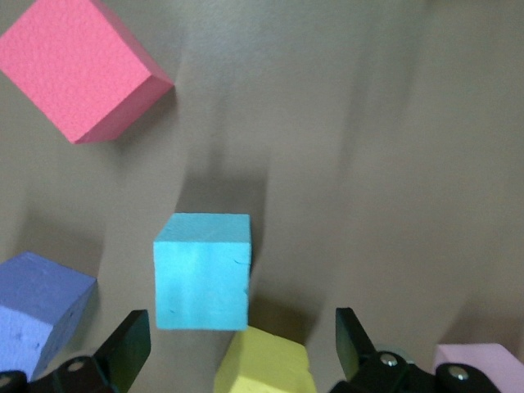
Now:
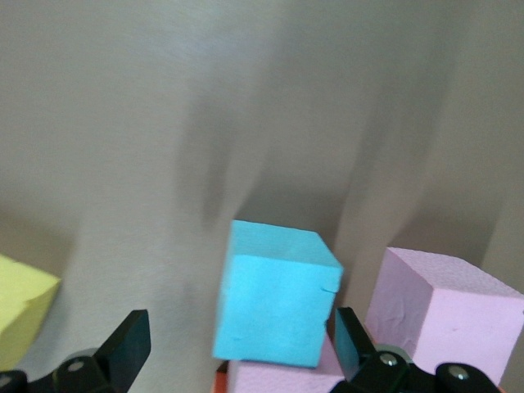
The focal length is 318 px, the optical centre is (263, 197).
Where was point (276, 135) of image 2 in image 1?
[476, 231]
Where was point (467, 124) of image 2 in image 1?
out of view
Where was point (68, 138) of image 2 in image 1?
[321, 245]
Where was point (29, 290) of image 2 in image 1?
[301, 360]
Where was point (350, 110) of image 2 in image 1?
out of view
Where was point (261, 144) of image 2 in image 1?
[464, 238]
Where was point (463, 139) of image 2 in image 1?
out of view
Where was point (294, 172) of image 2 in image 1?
[487, 256]
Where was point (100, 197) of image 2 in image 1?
[340, 285]
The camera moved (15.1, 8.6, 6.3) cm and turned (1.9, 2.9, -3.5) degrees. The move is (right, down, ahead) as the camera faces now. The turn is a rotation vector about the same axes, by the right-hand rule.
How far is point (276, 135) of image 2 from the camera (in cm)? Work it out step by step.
In image 1: (476, 231)
Lens distortion: small
With the camera's turn undone = (476, 231) rotated by (-1.9, -2.9, 3.5) degrees = (452, 253)
Shift in x = 452 - 276 = 176 px
Pixels from centre = 452 - 263 = 189 px
Depth = (focal length * move right - pixels from centre * move ahead) / shift = (318 * 15.1 - 189 * 6.3) / 176 = (4801.8 - 1190.7) / 176 = 3611.1 / 176 = 20.5 cm
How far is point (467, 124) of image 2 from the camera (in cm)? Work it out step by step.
In image 1: out of view, so can't triangulate
Depth ≈ 21.1 cm
